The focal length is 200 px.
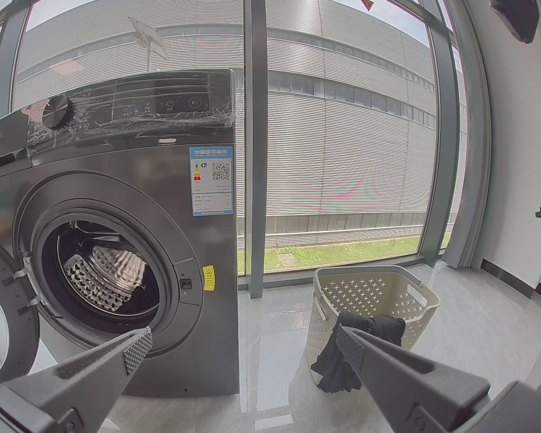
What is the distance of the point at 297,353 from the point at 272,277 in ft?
1.63

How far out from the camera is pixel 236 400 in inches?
18.31

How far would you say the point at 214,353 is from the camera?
1.307 ft

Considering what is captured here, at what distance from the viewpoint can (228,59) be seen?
79.0cm

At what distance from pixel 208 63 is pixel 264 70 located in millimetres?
280

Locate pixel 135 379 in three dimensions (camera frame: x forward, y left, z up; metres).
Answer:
(0.365, 0.367, -0.463)

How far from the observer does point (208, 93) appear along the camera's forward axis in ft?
0.86

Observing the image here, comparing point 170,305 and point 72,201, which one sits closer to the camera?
point 72,201

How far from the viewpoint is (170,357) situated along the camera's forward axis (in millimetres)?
370

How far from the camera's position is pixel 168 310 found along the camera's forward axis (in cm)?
34.2

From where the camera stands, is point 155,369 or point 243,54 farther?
point 243,54

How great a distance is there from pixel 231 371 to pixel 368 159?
4.069 feet

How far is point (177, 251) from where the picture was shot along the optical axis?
1.047 feet

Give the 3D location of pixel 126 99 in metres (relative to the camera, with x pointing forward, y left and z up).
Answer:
(0.226, 0.209, 0.184)

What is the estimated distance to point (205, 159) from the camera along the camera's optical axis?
289 mm

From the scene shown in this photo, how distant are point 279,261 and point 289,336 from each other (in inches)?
18.16

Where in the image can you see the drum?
(104, 275)

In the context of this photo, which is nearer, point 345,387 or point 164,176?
point 164,176
